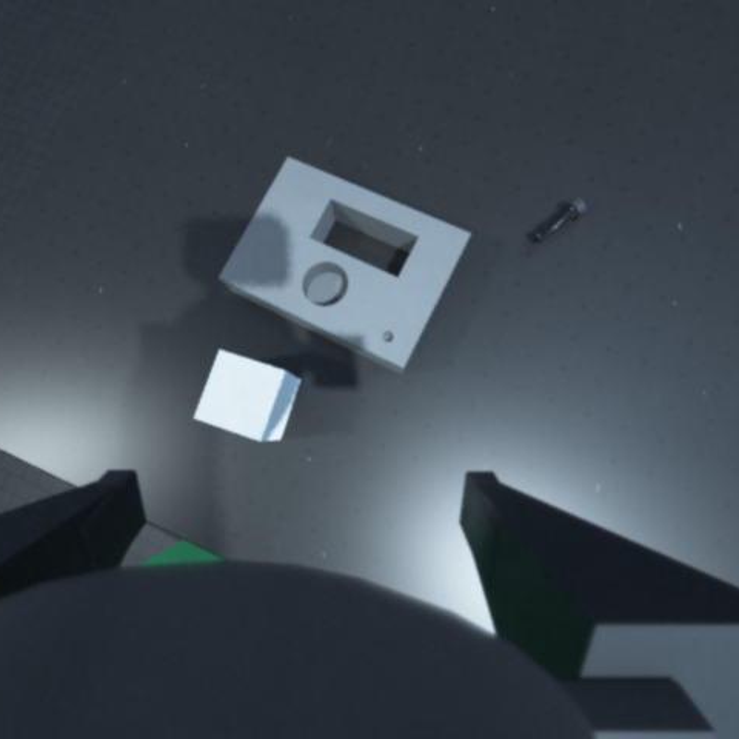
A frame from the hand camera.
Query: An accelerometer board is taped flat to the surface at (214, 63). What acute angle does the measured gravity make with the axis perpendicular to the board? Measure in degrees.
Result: 0
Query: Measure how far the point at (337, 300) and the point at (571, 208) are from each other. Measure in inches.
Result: 6.5
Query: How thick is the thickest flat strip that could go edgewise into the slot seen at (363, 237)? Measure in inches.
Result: 1.2
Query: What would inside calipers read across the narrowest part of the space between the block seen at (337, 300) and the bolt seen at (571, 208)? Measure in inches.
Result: 1.8
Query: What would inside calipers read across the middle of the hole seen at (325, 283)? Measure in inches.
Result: 1.2
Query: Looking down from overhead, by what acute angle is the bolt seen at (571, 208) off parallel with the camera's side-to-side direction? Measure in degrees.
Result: 38
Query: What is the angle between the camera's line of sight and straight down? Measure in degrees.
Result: 9
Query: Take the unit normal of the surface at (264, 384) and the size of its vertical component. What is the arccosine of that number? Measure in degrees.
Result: 0
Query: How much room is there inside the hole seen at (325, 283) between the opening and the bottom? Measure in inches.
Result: 0.7
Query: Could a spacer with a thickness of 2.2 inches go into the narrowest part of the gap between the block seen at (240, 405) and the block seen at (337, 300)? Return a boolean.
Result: false
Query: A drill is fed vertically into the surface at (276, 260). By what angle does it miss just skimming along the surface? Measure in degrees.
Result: 90
